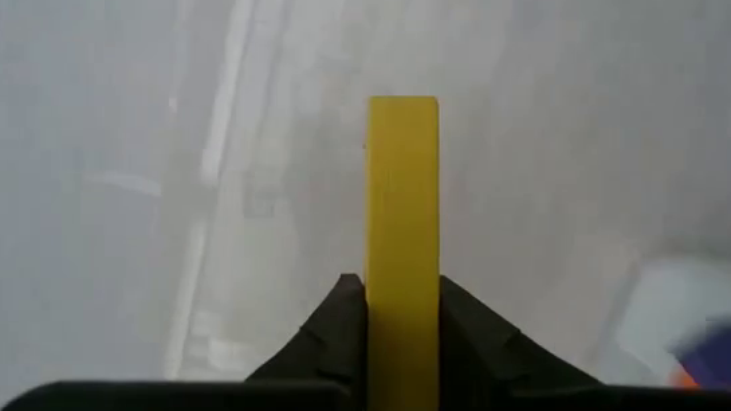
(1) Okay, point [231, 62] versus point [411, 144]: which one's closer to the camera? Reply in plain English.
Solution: From the camera's viewpoint, the closer of point [231, 62] and point [411, 144] is point [411, 144].
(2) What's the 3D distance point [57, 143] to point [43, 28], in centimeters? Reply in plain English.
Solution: The direct distance between point [57, 143] and point [43, 28] works out to 6.0 cm.
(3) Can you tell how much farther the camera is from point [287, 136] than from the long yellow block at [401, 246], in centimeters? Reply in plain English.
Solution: The difference in camera distance, point [287, 136] minus the long yellow block at [401, 246], is 15.8 cm.
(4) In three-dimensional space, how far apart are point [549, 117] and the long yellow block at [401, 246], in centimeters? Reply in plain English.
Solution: The segment joining point [549, 117] and the long yellow block at [401, 246] has a length of 20.9 cm.
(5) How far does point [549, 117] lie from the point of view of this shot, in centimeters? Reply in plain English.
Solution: The range from the camera to point [549, 117] is 26.2 cm.
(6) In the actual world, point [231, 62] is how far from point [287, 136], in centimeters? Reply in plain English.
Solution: Point [231, 62] and point [287, 136] are 5.0 cm apart.
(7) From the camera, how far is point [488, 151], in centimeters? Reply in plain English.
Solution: Point [488, 151] appears at a camera distance of 26.1 cm.
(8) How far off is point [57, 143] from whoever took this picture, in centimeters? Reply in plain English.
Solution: The distance between the lens and point [57, 143] is 23.3 cm.
